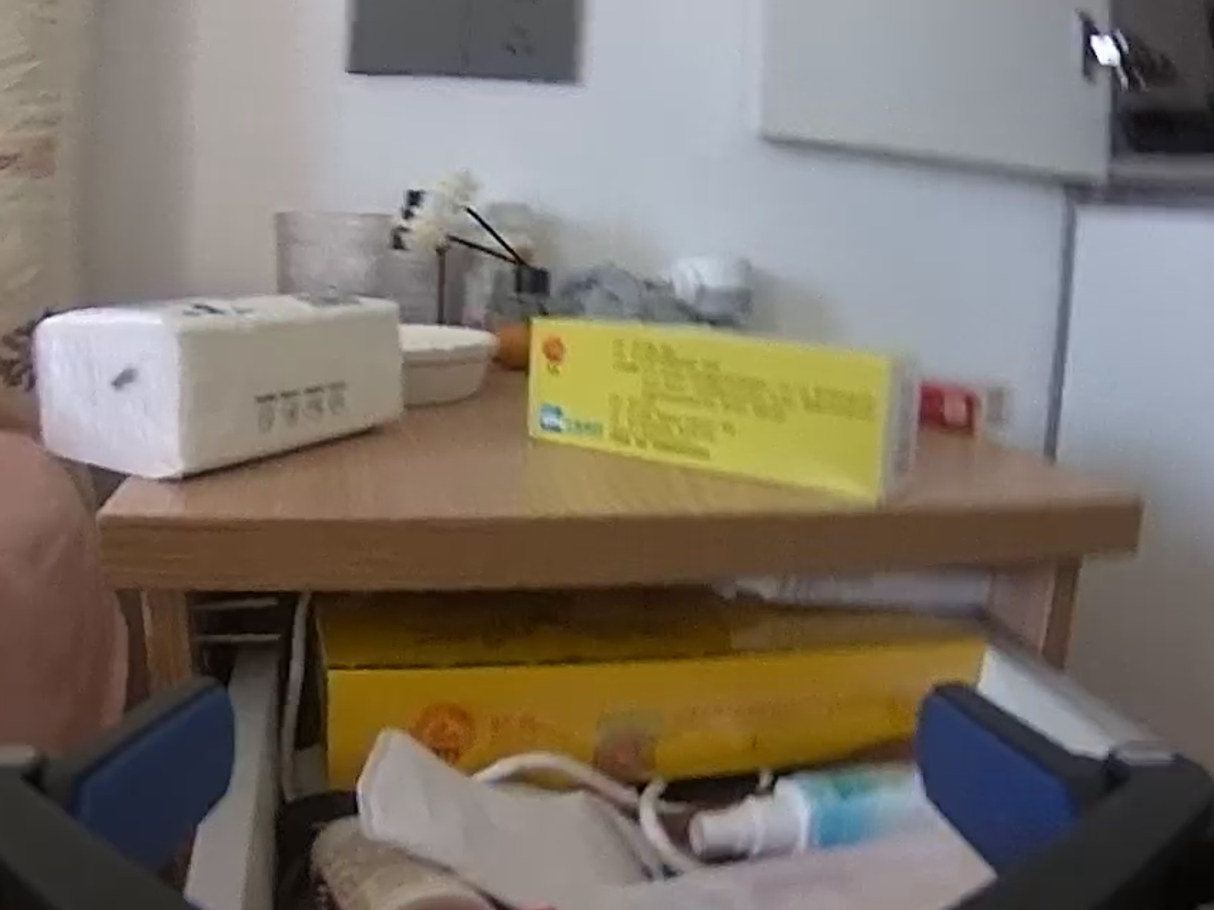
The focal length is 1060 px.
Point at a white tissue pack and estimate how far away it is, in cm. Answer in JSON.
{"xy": [180, 388], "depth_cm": 34.8}
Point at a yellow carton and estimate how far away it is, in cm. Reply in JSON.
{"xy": [828, 419], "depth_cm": 38.2}
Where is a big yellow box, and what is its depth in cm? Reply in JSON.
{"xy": [639, 682], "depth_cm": 37.8}
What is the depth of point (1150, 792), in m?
0.084
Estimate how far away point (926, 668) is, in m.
0.416
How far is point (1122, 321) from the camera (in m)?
0.830
